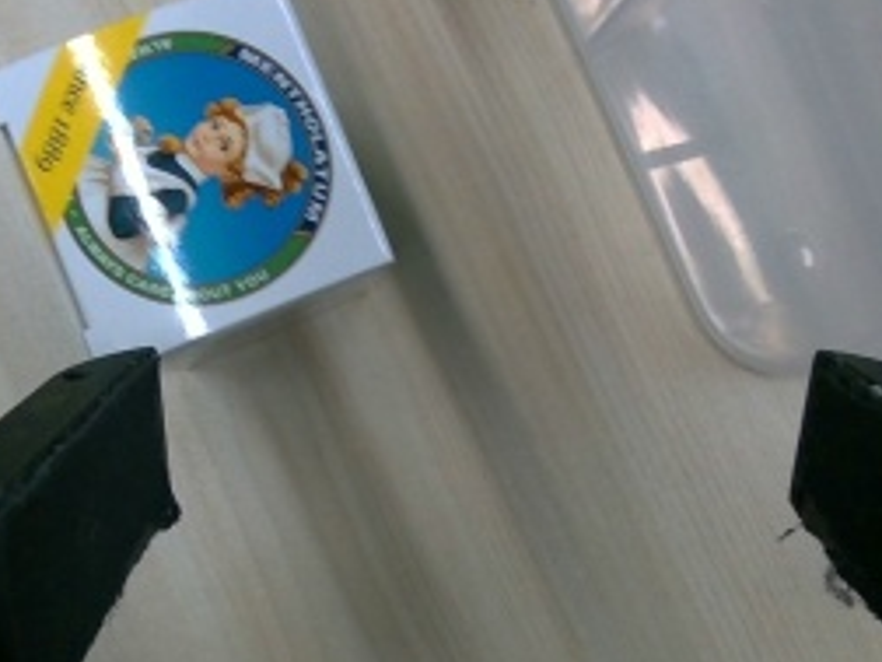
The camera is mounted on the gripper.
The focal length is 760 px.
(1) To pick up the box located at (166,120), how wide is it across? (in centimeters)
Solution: 4.2 cm
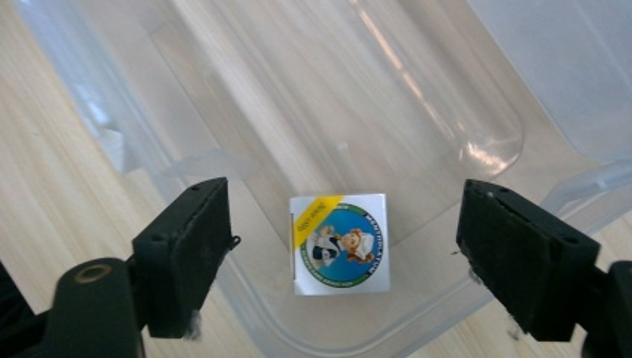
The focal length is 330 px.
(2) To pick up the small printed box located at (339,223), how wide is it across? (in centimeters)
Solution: 4.4 cm
